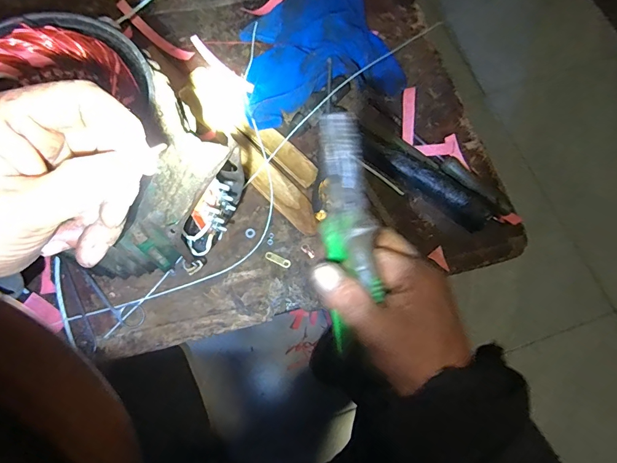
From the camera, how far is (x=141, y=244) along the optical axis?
0.345 meters

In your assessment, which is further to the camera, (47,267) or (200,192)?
(47,267)

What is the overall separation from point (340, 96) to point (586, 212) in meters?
1.055

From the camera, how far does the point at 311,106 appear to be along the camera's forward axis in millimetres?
541

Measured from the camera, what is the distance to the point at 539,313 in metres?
1.198

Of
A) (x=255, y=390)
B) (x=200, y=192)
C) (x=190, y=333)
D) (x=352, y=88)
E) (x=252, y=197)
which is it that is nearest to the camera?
(x=200, y=192)

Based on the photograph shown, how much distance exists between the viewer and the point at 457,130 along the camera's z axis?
57.8cm

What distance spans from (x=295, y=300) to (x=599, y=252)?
1.150m

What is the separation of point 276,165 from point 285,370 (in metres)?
0.648

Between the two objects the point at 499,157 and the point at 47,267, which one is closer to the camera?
the point at 47,267

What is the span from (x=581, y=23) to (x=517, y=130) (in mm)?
374

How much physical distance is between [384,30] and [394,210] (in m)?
0.307

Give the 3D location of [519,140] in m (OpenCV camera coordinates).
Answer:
(0.745, -0.317, 1.452)

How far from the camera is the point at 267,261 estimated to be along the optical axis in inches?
19.24

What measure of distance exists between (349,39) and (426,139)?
18.3 cm

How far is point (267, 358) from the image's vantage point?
99.7 cm

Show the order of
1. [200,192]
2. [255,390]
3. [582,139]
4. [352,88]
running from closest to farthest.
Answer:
[200,192], [352,88], [255,390], [582,139]

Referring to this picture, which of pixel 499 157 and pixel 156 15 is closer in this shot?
pixel 156 15

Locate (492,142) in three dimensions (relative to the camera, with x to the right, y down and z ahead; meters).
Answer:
(0.671, -0.321, 1.491)

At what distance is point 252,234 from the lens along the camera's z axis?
498 millimetres

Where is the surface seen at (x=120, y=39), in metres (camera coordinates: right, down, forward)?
(-0.150, -0.151, 0.302)

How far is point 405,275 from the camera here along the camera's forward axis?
0.263 metres

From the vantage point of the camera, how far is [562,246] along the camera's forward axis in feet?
4.157
